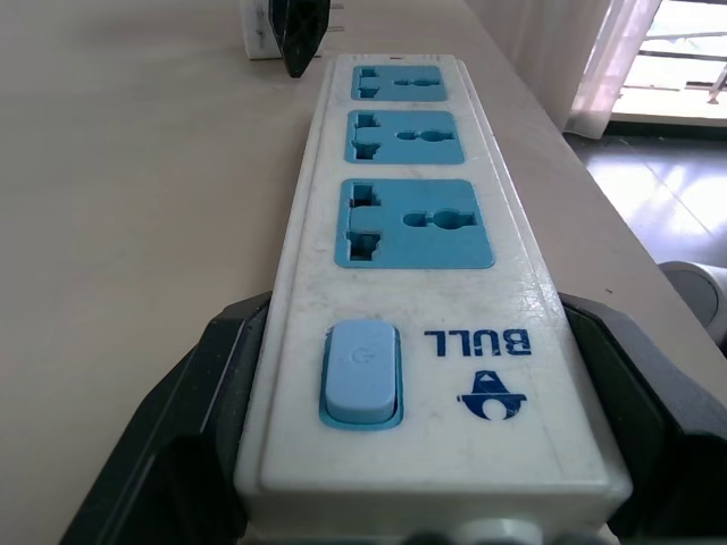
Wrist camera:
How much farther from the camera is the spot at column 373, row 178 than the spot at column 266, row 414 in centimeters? 4.8
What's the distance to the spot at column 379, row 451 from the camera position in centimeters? 6.4
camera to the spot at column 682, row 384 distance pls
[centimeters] 6.1
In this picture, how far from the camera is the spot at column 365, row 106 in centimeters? 15.0
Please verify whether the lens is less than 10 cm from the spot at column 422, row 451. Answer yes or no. yes
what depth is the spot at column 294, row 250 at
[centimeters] 9.6
